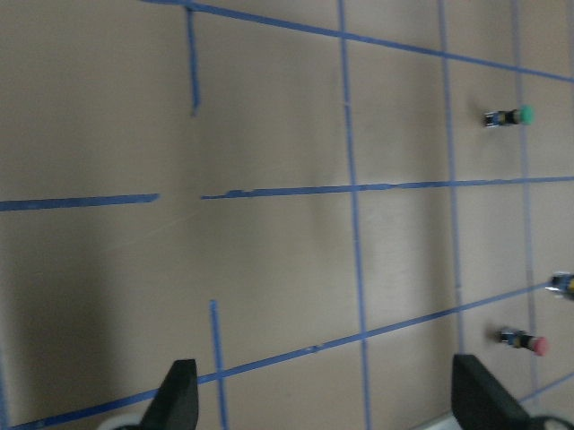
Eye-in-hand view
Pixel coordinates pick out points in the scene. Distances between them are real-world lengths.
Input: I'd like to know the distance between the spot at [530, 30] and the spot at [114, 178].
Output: 91 centimeters
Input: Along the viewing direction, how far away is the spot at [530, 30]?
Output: 90 centimeters
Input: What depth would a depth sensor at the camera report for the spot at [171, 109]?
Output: 52 centimeters
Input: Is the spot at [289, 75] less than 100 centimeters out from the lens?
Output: Yep
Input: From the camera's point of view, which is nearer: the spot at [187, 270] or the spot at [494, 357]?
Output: The spot at [187, 270]
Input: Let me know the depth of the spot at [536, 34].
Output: 91 centimeters
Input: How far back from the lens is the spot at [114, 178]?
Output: 48 centimeters
